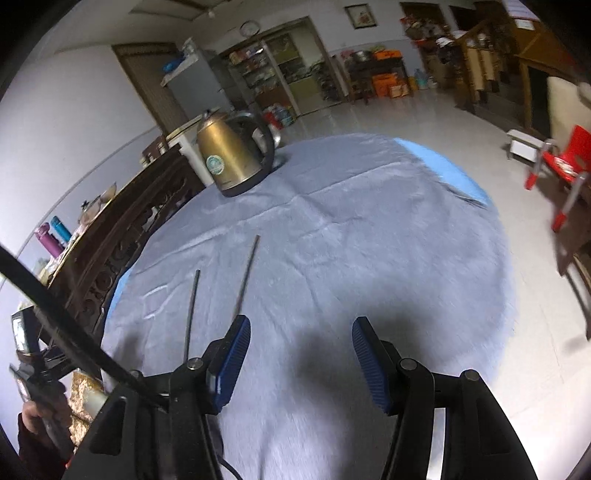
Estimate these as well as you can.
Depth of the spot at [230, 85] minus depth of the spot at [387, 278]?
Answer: 210.9 cm.
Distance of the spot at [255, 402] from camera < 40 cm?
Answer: Yes.
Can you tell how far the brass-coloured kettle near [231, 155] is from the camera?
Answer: 48.8 cm.
